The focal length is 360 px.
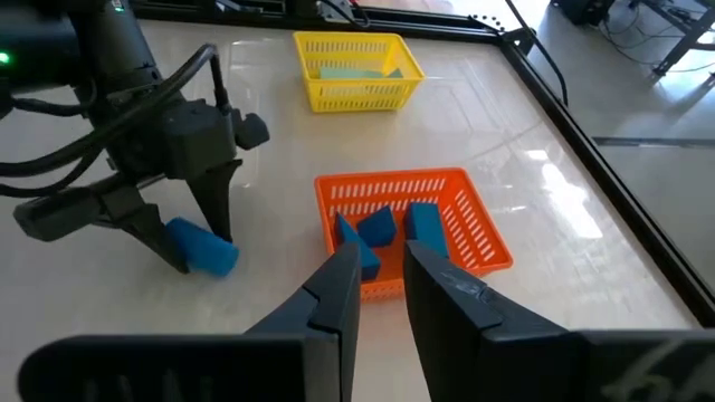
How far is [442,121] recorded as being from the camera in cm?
49.8

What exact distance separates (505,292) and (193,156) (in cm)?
29.7

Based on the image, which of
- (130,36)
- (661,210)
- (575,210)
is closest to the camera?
(130,36)

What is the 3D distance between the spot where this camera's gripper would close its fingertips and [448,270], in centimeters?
2.6

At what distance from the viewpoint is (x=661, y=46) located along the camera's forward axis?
2770 mm

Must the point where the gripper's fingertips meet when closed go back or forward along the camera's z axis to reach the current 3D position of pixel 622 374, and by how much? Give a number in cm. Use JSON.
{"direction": "back", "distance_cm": 7.3}

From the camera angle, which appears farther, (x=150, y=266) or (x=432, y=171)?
(x=432, y=171)

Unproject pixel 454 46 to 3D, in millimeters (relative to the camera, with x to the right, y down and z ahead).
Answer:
(173, -267, 637)

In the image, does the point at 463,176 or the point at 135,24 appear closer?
the point at 135,24

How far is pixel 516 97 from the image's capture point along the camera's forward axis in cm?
56.8

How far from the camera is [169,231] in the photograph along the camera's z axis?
299 mm

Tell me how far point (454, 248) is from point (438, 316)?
0.29m

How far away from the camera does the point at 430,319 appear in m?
0.09

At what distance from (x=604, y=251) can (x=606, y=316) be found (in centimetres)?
8.3

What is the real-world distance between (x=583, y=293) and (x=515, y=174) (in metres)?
0.16

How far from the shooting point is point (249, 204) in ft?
1.19

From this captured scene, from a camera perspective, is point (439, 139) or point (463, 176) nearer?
point (463, 176)

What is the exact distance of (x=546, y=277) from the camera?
0.37 m

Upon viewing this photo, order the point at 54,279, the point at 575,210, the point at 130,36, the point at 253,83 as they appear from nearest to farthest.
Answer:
1. the point at 130,36
2. the point at 54,279
3. the point at 575,210
4. the point at 253,83

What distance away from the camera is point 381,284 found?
0.28m

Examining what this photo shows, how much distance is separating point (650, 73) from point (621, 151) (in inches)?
45.06

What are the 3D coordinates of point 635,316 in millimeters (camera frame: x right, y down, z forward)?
(276, 117, 355)

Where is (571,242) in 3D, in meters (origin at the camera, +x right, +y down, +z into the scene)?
(0.239, 0.049, 0.401)

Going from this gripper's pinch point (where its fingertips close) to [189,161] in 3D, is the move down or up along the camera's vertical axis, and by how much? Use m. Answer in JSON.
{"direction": "up", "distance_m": 0.042}

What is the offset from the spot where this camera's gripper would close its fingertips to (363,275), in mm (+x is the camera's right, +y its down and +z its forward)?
(-4, 48, 206)

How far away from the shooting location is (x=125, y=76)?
0.753ft

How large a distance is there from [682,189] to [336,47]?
7.152 ft
